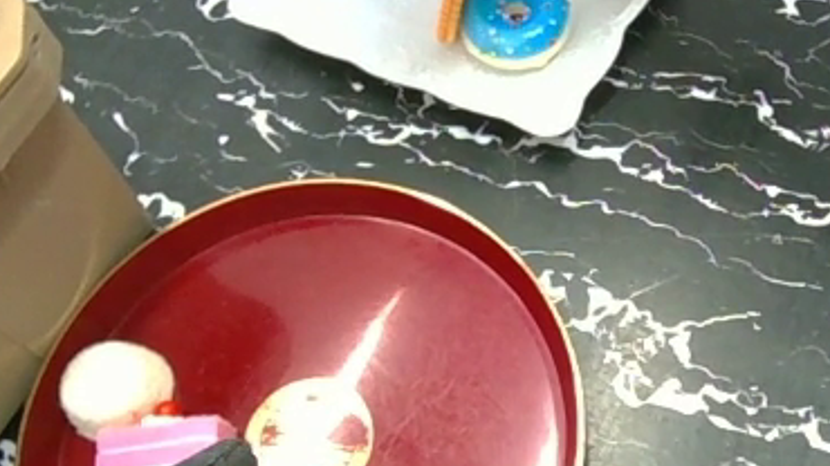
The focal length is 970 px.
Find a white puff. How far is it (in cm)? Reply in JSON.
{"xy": [117, 381], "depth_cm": 51.6}
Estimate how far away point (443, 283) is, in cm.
55.6
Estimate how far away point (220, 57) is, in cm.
63.3
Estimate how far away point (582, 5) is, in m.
0.611
